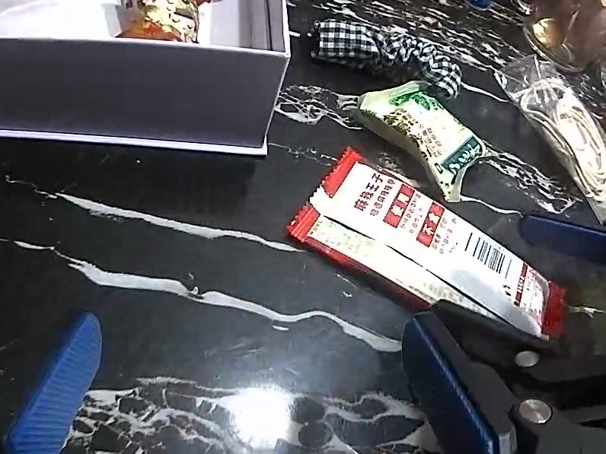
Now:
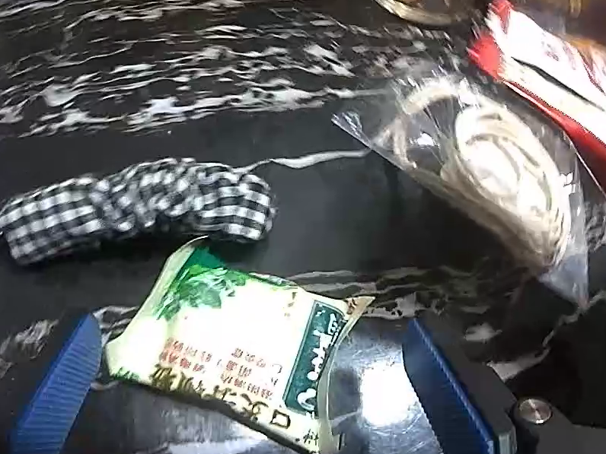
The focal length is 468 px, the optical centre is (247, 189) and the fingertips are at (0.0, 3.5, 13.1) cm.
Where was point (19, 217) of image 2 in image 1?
[333, 26]
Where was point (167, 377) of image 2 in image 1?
[393, 118]
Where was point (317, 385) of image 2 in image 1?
[460, 165]
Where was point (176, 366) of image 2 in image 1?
[399, 117]
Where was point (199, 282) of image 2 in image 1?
[421, 96]
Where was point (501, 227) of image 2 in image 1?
[569, 162]
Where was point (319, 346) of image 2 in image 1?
[467, 151]
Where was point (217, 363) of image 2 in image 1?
[419, 127]
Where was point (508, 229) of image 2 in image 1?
[573, 165]
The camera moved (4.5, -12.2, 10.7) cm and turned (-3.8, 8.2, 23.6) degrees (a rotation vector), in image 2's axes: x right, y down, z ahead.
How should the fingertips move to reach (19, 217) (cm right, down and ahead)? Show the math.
Same point in image 1: (333, 26)
Lens distortion: too large to triangulate
Depth ≈ 13.9 cm
Right of the camera ≈ -7.4 cm
Down from the camera ≈ 0.9 cm
Offset = (right, down, depth) - fingertips = (-7.4, 0.9, 13.9) - (0.0, 3.5, 13.1) = (-7.4, -2.6, 0.8) cm
Is that point where the fingertips would close? no
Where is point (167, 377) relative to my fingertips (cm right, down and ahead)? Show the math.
Same point in image 1: (393, 118)
Lens distortion: significant, but it mostly cancels in the depth
With the camera's turn undone = (393, 118) rotated by (3.8, -8.2, -23.6) degrees = (280, 50)
Disparity in y = 50 - 377 = -327 px
Pixels from centre = 50 - 189 = -139 px
Depth = (focal length · move down - pixels from centre · move ahead) / disparity = (468 · (-12.2) - (-139) · 10.7) / (-327) = (-5709.6 - (-1487.3)) / (-327) = -4222.3 / (-327) = 12.9 cm
Right of the camera ≈ -2.4 cm
Down from the camera ≈ 5.6 cm
Offset = (right, down, depth) - fingertips = (-2.4, 5.6, 12.9) - (0.0, 3.5, 13.1) = (-2.4, 2.1, -0.2) cm
Is that point where the fingertips would close? no
